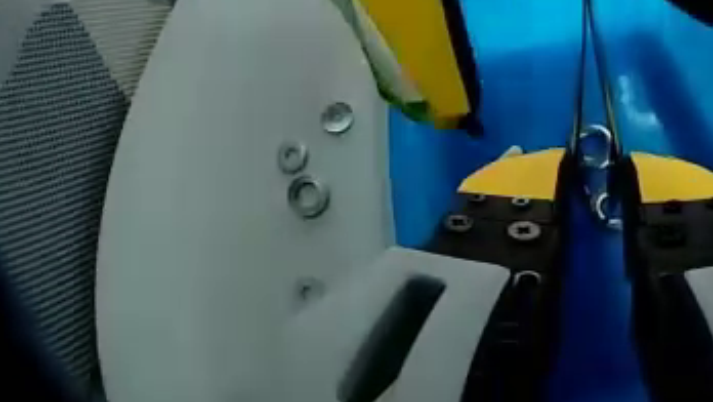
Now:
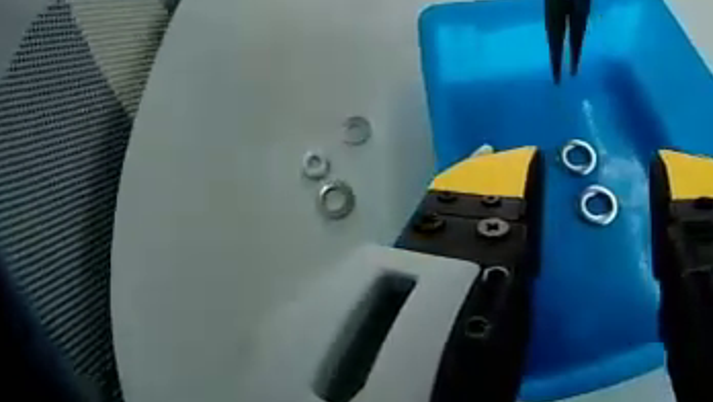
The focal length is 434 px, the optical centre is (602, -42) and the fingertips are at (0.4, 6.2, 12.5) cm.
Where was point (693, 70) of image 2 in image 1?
out of view
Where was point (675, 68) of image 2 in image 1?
out of view
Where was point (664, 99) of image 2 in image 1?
[703, 73]
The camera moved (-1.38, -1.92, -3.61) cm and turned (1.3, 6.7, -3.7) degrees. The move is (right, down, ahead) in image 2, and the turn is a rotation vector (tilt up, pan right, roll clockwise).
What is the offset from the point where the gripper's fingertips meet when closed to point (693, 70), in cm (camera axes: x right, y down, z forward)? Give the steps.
Match in image 1: out of view, so can't triangulate
Estimated depth: about 19.4 cm
Right of the camera: about 4.2 cm
Down from the camera: about 5.2 cm
From the fingertips = (right, down, depth) - fingertips = (4.2, 5.2, 19.4) - (0.4, 6.2, 12.5) = (3.8, -1.0, 6.9) cm
Between the fingers? no
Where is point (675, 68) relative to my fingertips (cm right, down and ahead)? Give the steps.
Match in image 1: out of view, so can't triangulate
Estimated depth: about 20.6 cm
Right of the camera: about 3.6 cm
Down from the camera: about 5.4 cm
From the fingertips = (right, down, depth) - fingertips = (3.6, 5.4, 20.6) - (0.4, 6.2, 12.5) = (3.2, -0.8, 8.1) cm
Between the fingers? no
